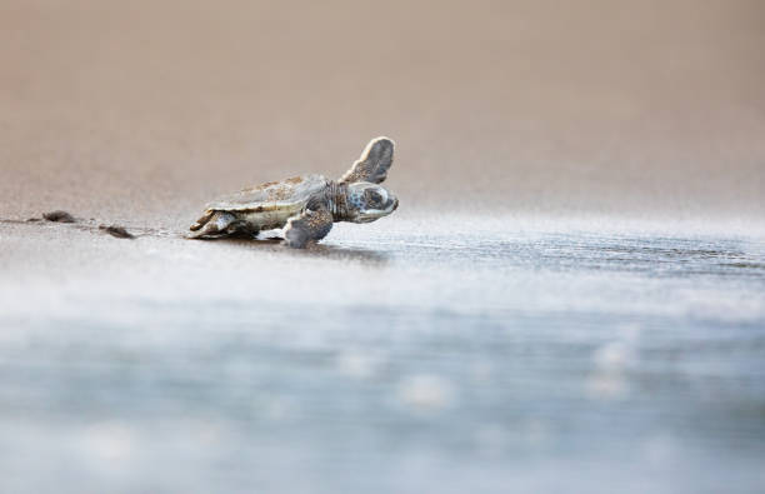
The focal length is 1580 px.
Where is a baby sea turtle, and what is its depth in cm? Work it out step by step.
Location: (306, 203)
Edge pixels: (189, 235), (386, 175)
Size in the image = sqrt((386 - 189)^2 + (235 - 175)^2) = 206 px
True size ≈ 6.6 cm
Depth = focal length * true size / size in the image = 1580 * 6.6 / 206 = 50.6 cm
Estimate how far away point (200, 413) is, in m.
0.304
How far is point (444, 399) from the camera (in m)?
0.317
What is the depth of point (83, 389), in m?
0.313
